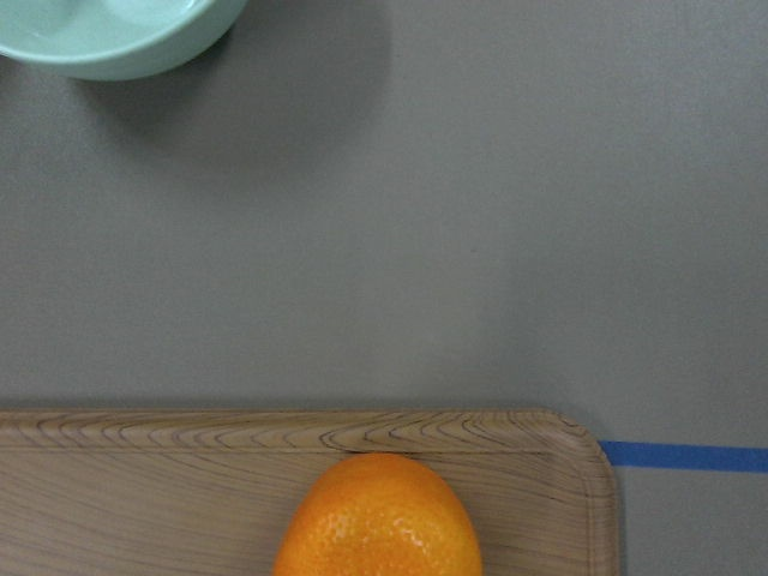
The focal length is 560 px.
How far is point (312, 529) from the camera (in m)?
0.181
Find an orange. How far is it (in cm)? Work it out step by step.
Location: (378, 517)
Edges: (294, 514), (467, 514)
Size in the image = 467 - 294 = 173 px
Physical size ≈ 5.9 cm
Distance from the camera = focal length · physical size / size in the image = 560 · 5.9 / 173 = 19.1 cm
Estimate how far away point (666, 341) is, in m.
0.237
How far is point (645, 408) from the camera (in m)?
0.235
